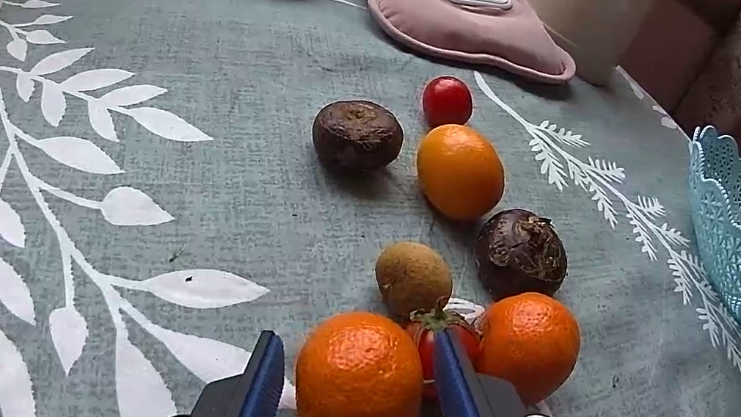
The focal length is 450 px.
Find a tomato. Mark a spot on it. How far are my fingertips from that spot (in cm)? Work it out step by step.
Where the fingertips would meet: at (357, 344), depth ≈ 13.1 cm
Tomato: at (446, 100), depth ≈ 23.4 cm
Ahead = object depth - fingertip depth = 23.4 - 13.1 = 10.3 cm
Right of the fingertips ≈ 4.7 cm
Down from the fingertips ≈ -10.2 cm
Distance = √(ahead² + right² + down²) = √(10.3² + 4.7² + (-10.2)²) = 15.2 cm
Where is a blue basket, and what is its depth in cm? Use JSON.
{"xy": [731, 230], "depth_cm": 18.9}
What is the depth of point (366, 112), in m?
0.200
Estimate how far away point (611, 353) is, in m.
0.175
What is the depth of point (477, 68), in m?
0.300
